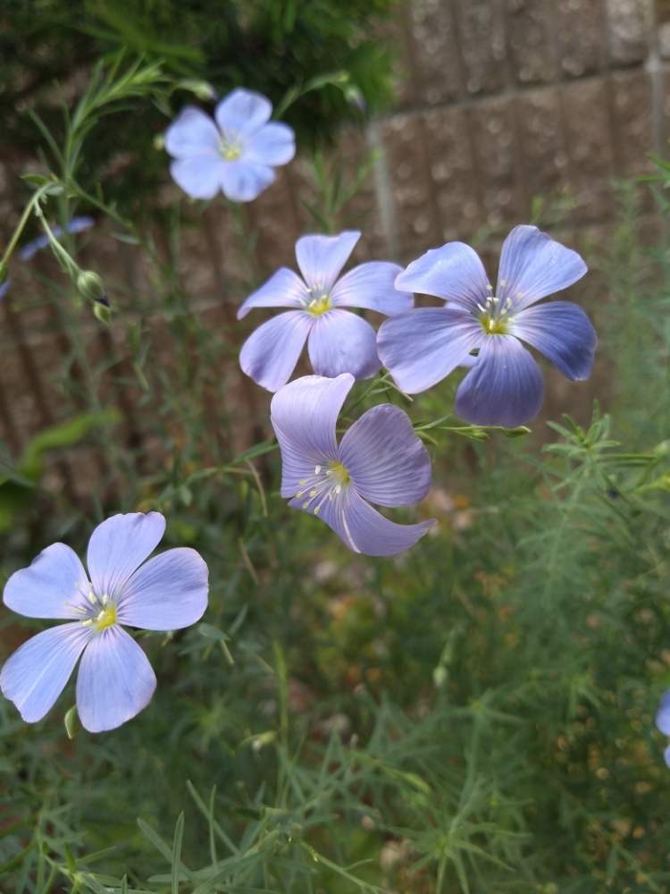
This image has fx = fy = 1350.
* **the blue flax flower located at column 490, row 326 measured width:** 36 mm.
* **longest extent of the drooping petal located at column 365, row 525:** 21 mm.
